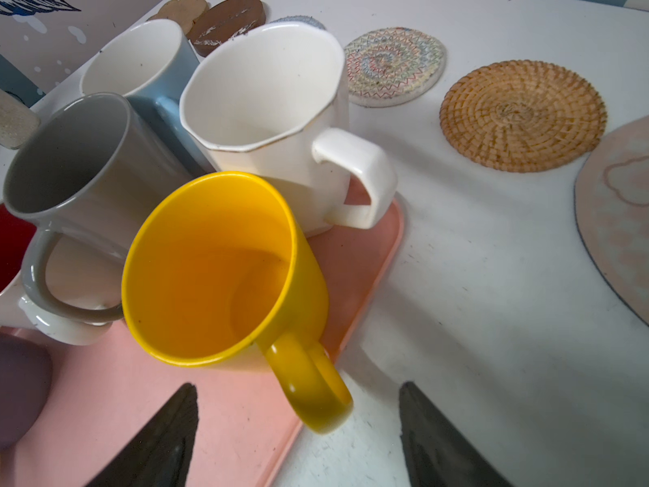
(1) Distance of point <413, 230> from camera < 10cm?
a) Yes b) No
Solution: b
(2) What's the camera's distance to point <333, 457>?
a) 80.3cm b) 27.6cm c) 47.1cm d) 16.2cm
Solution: d
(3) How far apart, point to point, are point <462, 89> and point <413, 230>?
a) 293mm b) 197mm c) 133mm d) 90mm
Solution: c
